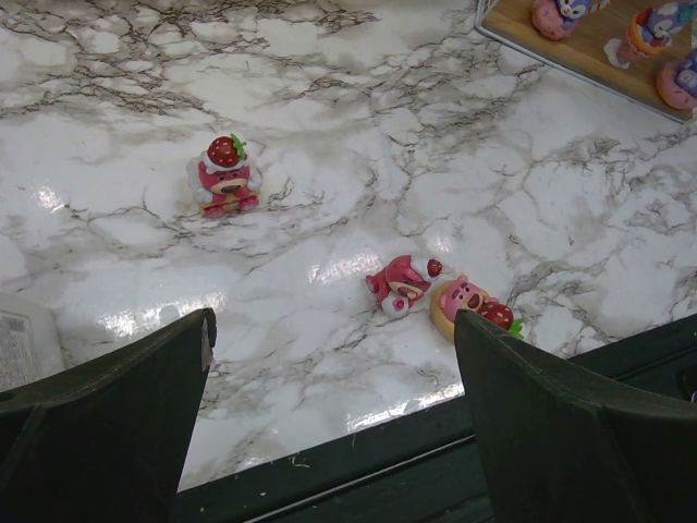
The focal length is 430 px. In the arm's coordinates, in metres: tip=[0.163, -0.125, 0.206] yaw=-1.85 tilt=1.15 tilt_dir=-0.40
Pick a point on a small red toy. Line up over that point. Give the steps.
Small red toy: at (405, 280)
Going straight down, the gripper lands at: (274, 353)
Gap right in the picture: about 0.090 m
Gap up in the picture: about 0.053 m
Picture right, in the arm's axes = (cos(yaw), sin(yaw)) = (cos(-1.85), sin(-1.85)) = (-0.276, -0.961)
Picture up, in the arm's axes = (-sin(yaw), cos(yaw)) = (0.961, -0.276)
Move = gap right * picture right + gap up * picture up = 0.090 * (-0.276, -0.961) + 0.053 * (0.961, -0.276) = (0.026, -0.101) m
New position = tip + move = (0.163, -0.125) + (0.026, -0.101) = (0.189, -0.226) m
Distance to move = sqrt(0.026^2 + (-0.101)^2) = 0.104 m
Lined up before moving (within 0.02 m)? 0.104 >= 0.02, so no
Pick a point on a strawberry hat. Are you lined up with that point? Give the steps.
Strawberry hat: at (225, 155)
Going straight down, the gripper lands at: (274, 353)
Gap right in the picture: about -0.047 m
Gap up in the picture: about 0.126 m
Picture right, in the arm's axes = (cos(yaw), sin(yaw)) = (cos(-1.85), sin(-1.85)) = (-0.276, -0.961)
Picture up, in the arm's axes = (-sin(yaw), cos(yaw)) = (0.961, -0.276)
Move = gap right * picture right + gap up * picture up = -0.047 * (-0.276, -0.961) + 0.126 * (0.961, -0.276) = (0.134, 0.010) m
New position = tip + move = (0.163, -0.125) + (0.134, 0.010) = (0.297, -0.115) m
Distance to move = sqrt(0.134^2 + 0.010^2) = 0.134 m
Lined up (within 0.02 m)? 0.134 >= 0.02, so no
